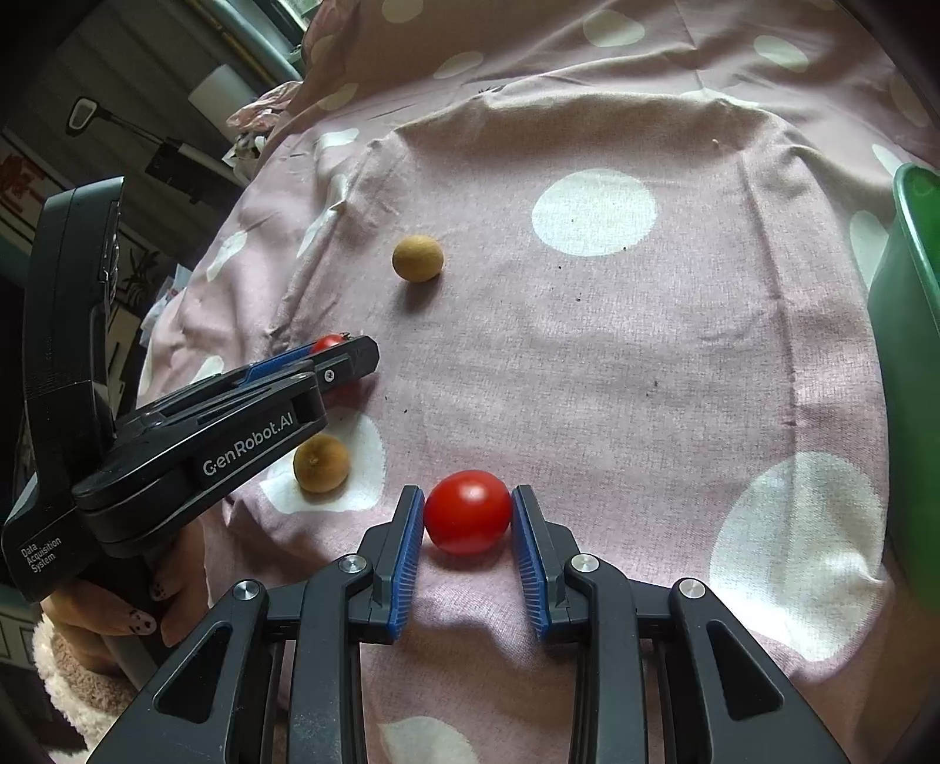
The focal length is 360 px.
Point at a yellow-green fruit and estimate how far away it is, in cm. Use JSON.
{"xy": [419, 255], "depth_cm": 17.3}
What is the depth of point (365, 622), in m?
0.067
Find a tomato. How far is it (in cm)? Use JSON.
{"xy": [468, 510], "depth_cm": 11.1}
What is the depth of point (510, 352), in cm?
15.5
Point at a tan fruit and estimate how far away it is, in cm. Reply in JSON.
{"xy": [321, 460], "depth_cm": 14.6}
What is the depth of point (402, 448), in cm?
15.8
